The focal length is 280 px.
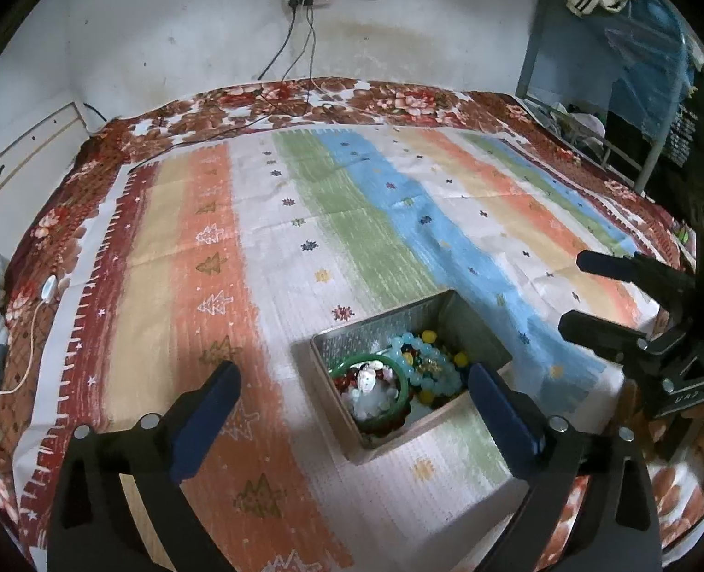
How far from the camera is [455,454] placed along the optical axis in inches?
8.14

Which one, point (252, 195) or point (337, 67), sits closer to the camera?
point (252, 195)

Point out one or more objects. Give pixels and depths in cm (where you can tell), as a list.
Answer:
- green bangle (398, 373)
- floral blanket (331, 102): 85.2 cm
- open metal box (349, 423): 16.0 cm
- striped cloth (349, 211): 43.5 cm
- metal rack (661, 144)

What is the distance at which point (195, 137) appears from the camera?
24.78 inches

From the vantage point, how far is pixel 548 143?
885 millimetres

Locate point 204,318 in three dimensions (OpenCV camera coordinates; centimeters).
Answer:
(-15.7, 3.5, 27.2)

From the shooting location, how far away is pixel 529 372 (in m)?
0.257

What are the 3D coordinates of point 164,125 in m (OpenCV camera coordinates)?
(-0.603, -0.514, 0.654)

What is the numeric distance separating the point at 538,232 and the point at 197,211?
2.041ft

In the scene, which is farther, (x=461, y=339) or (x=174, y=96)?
(x=174, y=96)

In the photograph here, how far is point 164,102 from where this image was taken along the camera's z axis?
2.458ft

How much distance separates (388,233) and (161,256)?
1.088 ft

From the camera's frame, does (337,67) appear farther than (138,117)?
Yes

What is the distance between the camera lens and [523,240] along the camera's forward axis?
0.436 metres

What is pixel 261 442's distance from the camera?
7.71 inches

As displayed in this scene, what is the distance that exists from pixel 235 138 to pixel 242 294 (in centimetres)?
53.6

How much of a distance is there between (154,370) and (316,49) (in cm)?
116.4

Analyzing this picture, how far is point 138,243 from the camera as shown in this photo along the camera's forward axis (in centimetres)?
34.9
